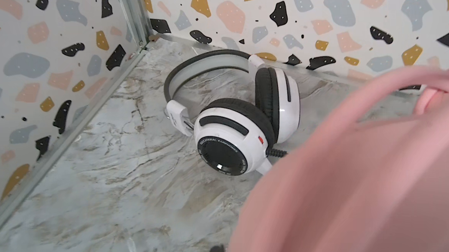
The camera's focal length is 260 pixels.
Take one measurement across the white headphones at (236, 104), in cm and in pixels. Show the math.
True size ≈ 13.4 cm
Edges: (196, 143), (275, 68)
Apparent size = √((275 − 196)² + (143 − 68)²) = 109 px
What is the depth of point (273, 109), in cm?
31.4
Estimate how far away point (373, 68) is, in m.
0.469
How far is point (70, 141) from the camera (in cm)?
39.4
